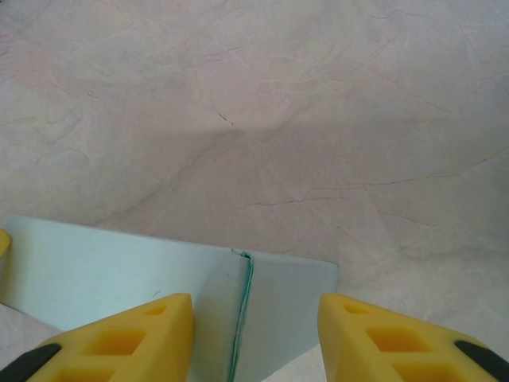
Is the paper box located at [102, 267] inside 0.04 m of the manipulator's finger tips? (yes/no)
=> No.
